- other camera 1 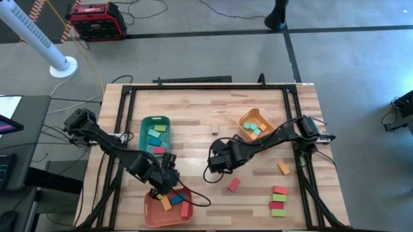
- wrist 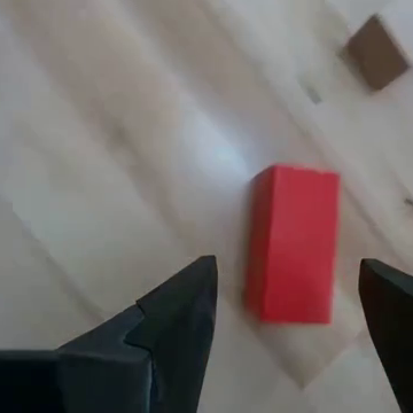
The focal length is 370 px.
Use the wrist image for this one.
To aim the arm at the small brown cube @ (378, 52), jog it 4.5cm right and 6.4cm up.
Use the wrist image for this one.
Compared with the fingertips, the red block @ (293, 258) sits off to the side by 0.3cm right.
